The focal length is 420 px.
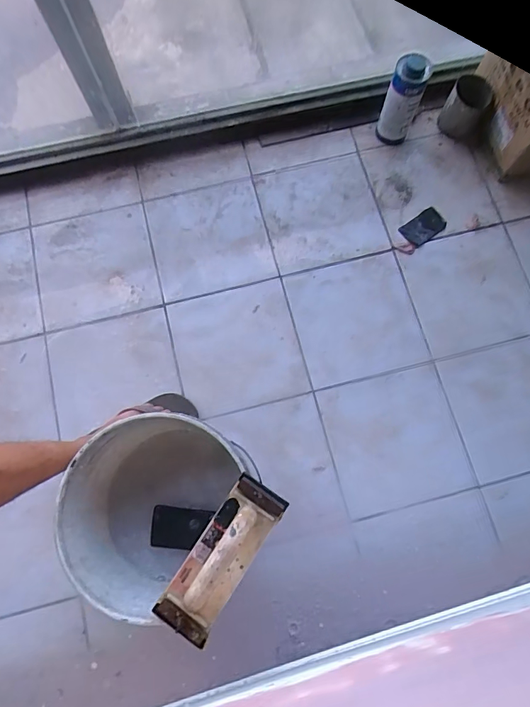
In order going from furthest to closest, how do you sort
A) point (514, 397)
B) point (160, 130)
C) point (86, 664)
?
point (160, 130), point (514, 397), point (86, 664)

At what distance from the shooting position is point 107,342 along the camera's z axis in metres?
1.078

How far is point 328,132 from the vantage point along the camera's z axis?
1.141 metres

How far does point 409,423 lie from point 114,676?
0.846 metres

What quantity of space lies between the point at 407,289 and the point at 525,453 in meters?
0.474

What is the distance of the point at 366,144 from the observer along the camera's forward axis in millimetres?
1147

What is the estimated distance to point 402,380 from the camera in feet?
3.384

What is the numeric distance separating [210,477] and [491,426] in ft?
2.211

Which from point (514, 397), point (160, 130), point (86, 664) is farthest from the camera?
point (160, 130)

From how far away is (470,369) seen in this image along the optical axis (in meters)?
1.046

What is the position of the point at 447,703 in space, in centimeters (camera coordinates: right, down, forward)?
(19.5, 37.4, 45.2)

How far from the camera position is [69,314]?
109.7 centimetres

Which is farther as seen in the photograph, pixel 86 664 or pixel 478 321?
pixel 478 321

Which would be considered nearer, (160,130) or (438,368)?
(438,368)

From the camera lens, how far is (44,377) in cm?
106.3

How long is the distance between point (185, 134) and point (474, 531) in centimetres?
123.5

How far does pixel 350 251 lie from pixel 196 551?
0.813 metres

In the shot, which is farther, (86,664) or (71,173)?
(71,173)

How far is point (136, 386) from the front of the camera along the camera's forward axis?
1051 mm

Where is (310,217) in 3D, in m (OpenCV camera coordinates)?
(0.122, -0.362, 1.129)

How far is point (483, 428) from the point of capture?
3.295 ft

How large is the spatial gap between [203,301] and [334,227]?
1.308ft

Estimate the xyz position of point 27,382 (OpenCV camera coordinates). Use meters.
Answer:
(-0.593, 0.074, 1.059)
